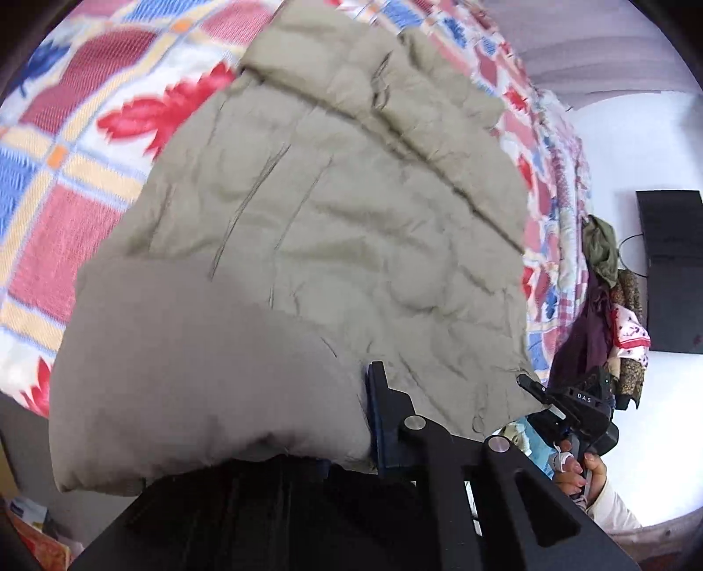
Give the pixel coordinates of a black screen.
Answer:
(672,268)

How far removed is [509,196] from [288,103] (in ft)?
1.254

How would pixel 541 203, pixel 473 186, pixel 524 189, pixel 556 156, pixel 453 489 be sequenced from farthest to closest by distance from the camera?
pixel 556 156, pixel 541 203, pixel 524 189, pixel 473 186, pixel 453 489

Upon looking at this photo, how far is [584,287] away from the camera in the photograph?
2.080ft

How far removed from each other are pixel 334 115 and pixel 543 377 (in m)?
0.621

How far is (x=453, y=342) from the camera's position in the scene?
0.281 meters

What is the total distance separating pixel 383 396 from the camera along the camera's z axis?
0.304 feet

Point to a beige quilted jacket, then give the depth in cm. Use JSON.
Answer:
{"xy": [352, 228], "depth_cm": 21.2}

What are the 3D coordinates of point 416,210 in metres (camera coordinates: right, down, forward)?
(0.063, -0.091, 0.260)

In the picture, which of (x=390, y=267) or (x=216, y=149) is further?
(x=390, y=267)

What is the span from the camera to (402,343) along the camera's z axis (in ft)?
0.764

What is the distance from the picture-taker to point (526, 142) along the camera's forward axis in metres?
0.540

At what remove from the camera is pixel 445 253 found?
0.925ft

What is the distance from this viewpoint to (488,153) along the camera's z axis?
34.6cm

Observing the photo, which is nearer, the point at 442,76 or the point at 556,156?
the point at 442,76

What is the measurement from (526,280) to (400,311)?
40.0 centimetres

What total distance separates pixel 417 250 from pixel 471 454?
0.207m

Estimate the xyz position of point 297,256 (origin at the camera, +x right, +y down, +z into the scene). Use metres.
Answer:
(-0.040, -0.030, 0.185)

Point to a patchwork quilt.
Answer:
(58,185)

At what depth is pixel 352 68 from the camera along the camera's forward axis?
20.5 centimetres
